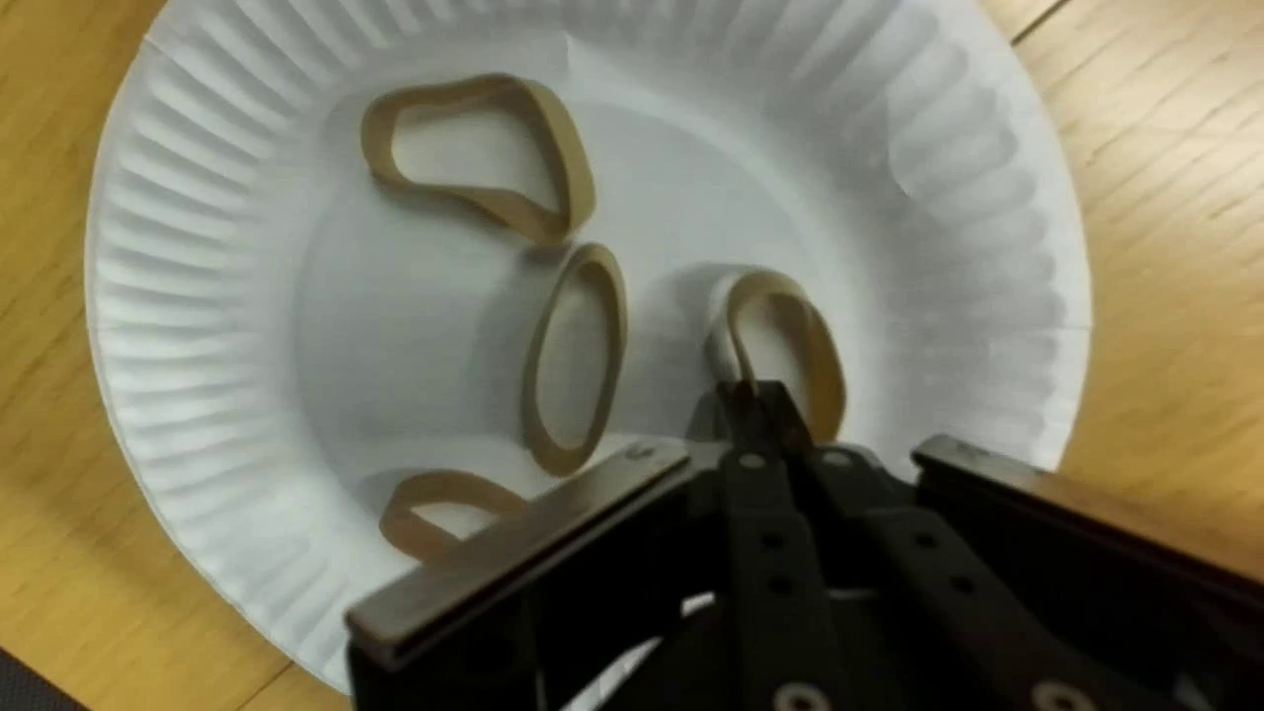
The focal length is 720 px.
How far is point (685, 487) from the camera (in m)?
0.12
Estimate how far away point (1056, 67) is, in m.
0.14
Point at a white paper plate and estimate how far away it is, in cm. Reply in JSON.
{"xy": [818, 131], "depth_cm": 15.3}
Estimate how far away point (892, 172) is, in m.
0.15
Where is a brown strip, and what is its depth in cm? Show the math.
Position in the image: (546, 225)
Edges: (374, 100), (594, 184)
Apparent size = √((594 − 374)² + (184 − 100)²) = 235 px
Real size ≈ 5.1 cm
Distance = focal length × real size / apparent size = 720 × 5.1 / 235 = 15.6 cm
